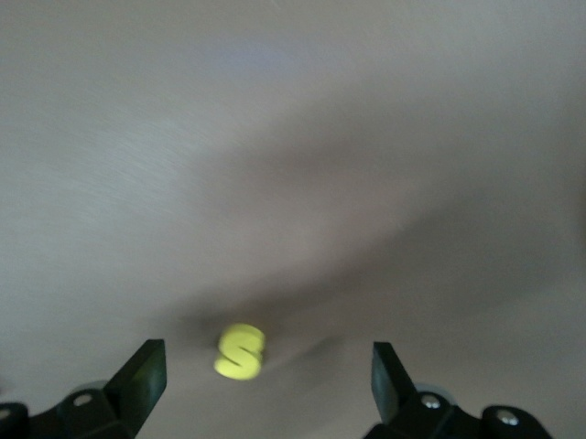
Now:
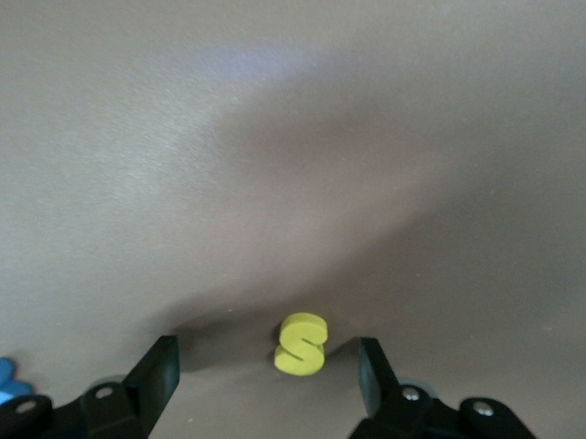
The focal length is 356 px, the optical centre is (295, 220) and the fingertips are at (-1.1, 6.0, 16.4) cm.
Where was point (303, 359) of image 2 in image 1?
[241, 365]
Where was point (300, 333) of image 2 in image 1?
[238, 341]
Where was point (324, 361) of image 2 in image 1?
[261, 367]
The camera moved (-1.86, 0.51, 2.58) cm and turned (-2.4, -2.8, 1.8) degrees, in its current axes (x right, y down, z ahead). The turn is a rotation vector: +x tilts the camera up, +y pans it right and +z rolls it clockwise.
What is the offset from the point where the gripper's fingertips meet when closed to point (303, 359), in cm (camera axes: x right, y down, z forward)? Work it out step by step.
Match in image 1: (241, 365)
Lens distortion: small
Without the rotation = (241, 365) rotated by (2.4, 2.8, -1.8) degrees = (264, 348)
Disparity in x = 264 - 303 = -39 px
Pixels from centre = 264 - 295 = -31 px
Depth = (focal length · move right - pixels from centre · move ahead) / disparity = (356 · (-1.86) - (-31) · 2.58) / (-39) = (-662.16 - (-79.98)) / (-39) = -582.18 / (-39) = 14.9 cm
Right of the camera = (x - centre x) · depth / focal length = (303 - 295) · 14.9 / 356 = 0.3 cm
Down from the camera = (y - centre y) · depth / focal length = (359 - 220) · 14.9 / 356 = 5.8 cm
From the fingertips = (right, down, depth) - fingertips = (0.3, 5.8, 14.9) - (-1.1, 6.0, 16.4) = (1.4, -0.2, -1.5) cm
Would closing now pinch that exact spot? yes
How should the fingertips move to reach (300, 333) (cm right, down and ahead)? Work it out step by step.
Match in image 1: (238, 341)
Lens distortion: small
Without the rotation = (238, 341) rotated by (2.4, 2.8, -1.8) degrees = (260, 325)
Disparity in x = 260 - 300 = -40 px
Pixels from centre = 260 - 295 = -35 px
Depth = (focal length · move right - pixels from centre · move ahead) / disparity = (356 · (-1.86) - (-35) · 2.58) / (-40) = (-662.16 - (-90.3)) / (-40) = -571.86 / (-40) = 14.3 cm
Right of the camera = (x - centre x) · depth / focal length = (300 - 295) · 14.3 / 356 = 0.2 cm
Down from the camera = (y - centre y) · depth / focal length = (333 - 220) · 14.3 / 356 = 4.5 cm
From the fingertips = (right, down, depth) - fingertips = (0.2, 4.5, 14.3) - (-1.1, 6.0, 16.4) = (1.3, -1.5, -2.1) cm
Would closing now pinch that exact spot? maybe
